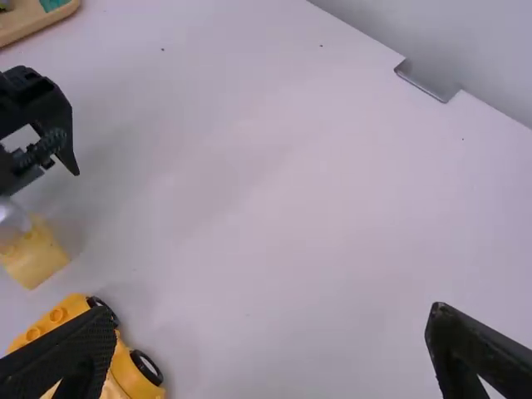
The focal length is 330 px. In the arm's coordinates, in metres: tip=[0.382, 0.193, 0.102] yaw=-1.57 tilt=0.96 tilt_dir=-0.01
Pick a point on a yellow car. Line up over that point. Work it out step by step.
Yellow car: at (135, 377)
Spot straight below the gripper: (268, 356)
Error right in the image ≈ -0.076 m
Error up in the image ≈ -0.013 m
Image right, in the arm's axes = (cos(yaw), sin(yaw)) = (cos(-1.57), sin(-1.57)) = (0.001, -1.000)
Image up, in the arm's axes = (-sin(yaw), cos(yaw)) = (1.000, 0.001)
Move = error right × image right + error up × image up = -0.076 × (0.001, -1.000) + (-0.013) × (1.000, 0.001) = (-0.013, 0.076) m
New position = tip + move = (0.382, 0.193) + (-0.013, 0.076) = (0.369, 0.269) m
Distance to move = √((-0.013)² + 0.076²) = 0.077 m
Lined up before moving (within 0.02 m)? 0.077 ≥ 0.02, so no
